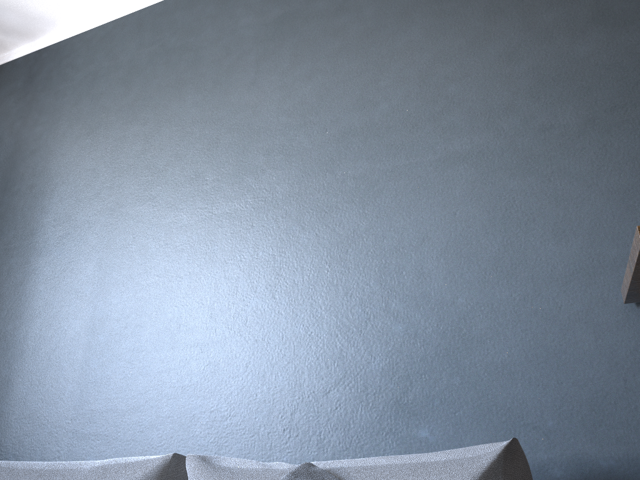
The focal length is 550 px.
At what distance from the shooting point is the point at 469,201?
5.75 ft

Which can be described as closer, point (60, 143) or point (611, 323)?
point (611, 323)

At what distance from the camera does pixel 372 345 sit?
5.62 feet

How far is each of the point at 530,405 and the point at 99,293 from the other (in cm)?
167

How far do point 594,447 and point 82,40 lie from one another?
2958 millimetres

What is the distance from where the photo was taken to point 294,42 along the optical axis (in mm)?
2306

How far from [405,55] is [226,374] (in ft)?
4.33

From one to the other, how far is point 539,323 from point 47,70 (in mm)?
2769

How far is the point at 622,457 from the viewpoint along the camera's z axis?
4.47ft

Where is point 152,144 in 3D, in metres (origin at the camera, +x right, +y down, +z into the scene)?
(-0.74, -0.46, 2.44)

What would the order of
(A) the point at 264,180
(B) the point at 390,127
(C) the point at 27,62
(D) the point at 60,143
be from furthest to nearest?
1. (C) the point at 27,62
2. (D) the point at 60,143
3. (A) the point at 264,180
4. (B) the point at 390,127

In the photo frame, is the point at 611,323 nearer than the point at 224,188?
Yes

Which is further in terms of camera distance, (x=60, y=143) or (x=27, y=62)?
(x=27, y=62)

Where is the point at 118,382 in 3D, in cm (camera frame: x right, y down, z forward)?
(-75, 49, 206)

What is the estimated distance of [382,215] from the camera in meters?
1.86

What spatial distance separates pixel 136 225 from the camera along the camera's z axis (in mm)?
2301

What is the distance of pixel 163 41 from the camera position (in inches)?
105

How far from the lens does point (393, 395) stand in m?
1.64

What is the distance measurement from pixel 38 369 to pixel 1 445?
313mm

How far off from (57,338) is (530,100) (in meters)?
2.00

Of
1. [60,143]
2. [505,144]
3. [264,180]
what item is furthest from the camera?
[60,143]

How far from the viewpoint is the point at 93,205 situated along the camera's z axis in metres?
2.45

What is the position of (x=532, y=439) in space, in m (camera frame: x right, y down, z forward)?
(0.56, 0.50, 1.45)
